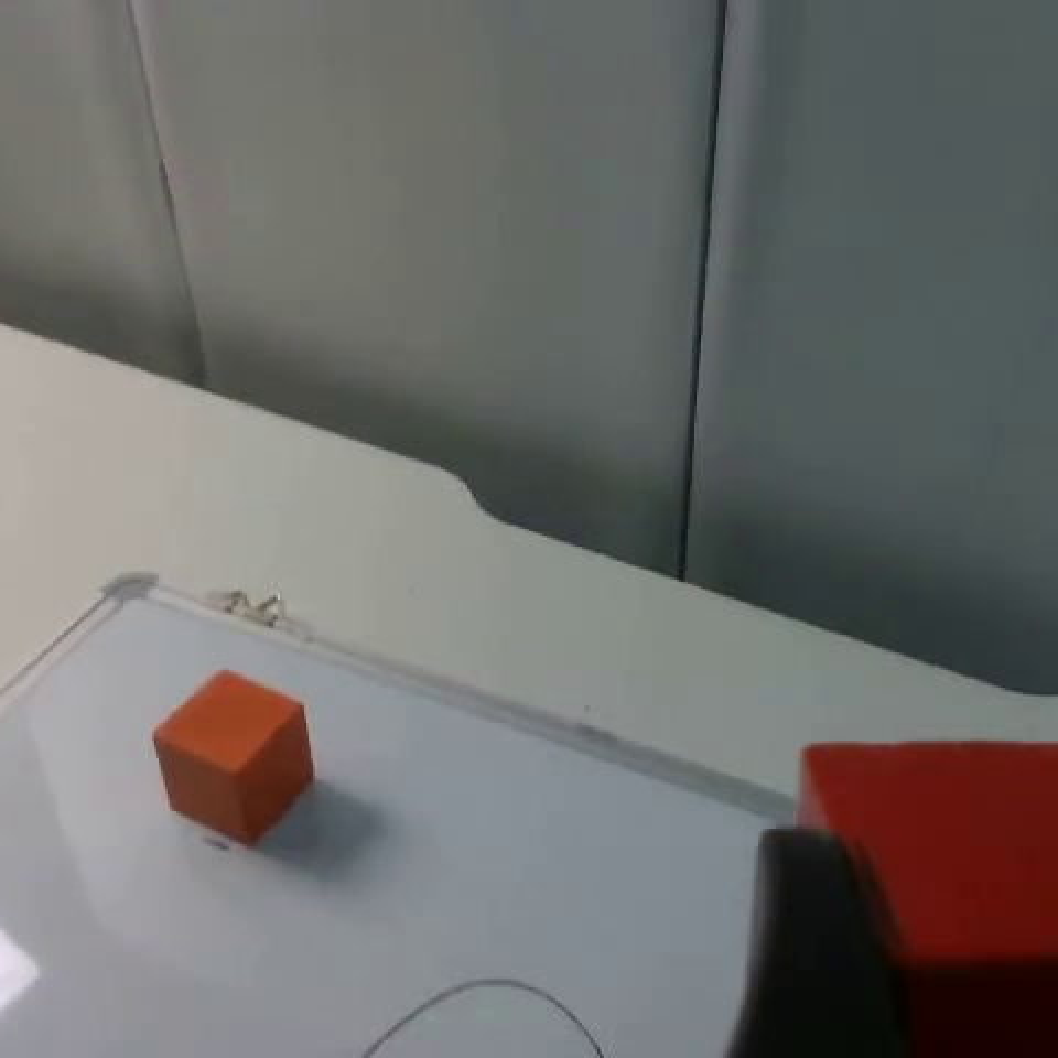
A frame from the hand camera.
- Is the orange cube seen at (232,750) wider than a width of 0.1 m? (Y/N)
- N.
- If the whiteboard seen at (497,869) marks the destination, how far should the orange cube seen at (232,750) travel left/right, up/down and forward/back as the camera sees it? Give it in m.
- 0.116 m right, 0.058 m down, 0.020 m forward.
